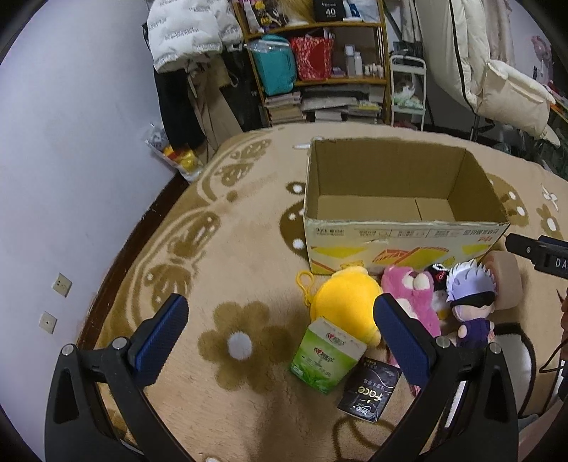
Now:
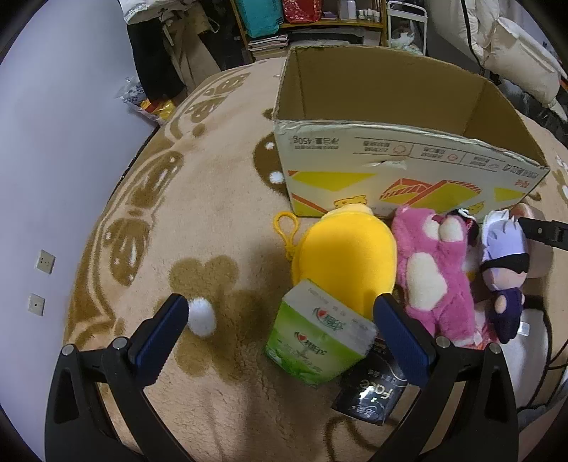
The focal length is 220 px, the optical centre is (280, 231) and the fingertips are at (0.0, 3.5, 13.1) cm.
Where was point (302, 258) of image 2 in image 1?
[318, 304]
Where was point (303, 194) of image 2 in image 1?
[319, 260]
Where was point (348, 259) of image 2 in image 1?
[349, 303]
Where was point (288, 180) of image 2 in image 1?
[309, 251]
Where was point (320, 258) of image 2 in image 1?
[330, 303]
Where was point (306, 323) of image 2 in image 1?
[321, 341]
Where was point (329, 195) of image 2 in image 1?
[337, 260]
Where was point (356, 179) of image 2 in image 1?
[356, 251]
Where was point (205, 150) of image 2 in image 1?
[239, 215]
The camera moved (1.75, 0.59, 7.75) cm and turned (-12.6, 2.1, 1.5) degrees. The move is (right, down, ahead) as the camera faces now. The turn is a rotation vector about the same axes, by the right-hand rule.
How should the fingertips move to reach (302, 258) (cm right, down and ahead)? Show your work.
Match in image 1: (318, 304)
Lens distortion: small
With the camera's turn undone = (318, 304) rotated by (12.6, -2.1, -1.5) degrees = (309, 252)
Parallax in x = 309 - 302 = 7 px, too small to triangulate
Depth ≈ 16.0 cm
Right of the camera = (x - centre x) × depth / focal length = (302 - 280) × 16.0 / 220 = 1.6 cm
Down from the camera = (y - centre y) × depth / focal length = (258 - 231) × 16.0 / 220 = 2.0 cm
From the fingertips = (right, down, depth) - fingertips = (1.6, 2.0, 16.0) - (0.0, 3.5, 13.1) = (1.6, -1.5, 2.9) cm
Between the fingers? no
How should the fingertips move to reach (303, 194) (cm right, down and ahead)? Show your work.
Match in image 1: (319, 260)
Lens distortion: too large to triangulate
Depth ≈ 16.8 cm
Right of the camera = (x - centre x) × depth / focal length = (303 - 280) × 16.8 / 220 = 1.8 cm
Down from the camera = (y - centre y) × depth / focal length = (194 - 231) × 16.8 / 220 = -2.8 cm
From the fingertips = (right, down, depth) - fingertips = (1.8, -2.8, 16.8) - (0.0, 3.5, 13.1) = (1.8, -6.3, 3.7) cm
Between the fingers? no
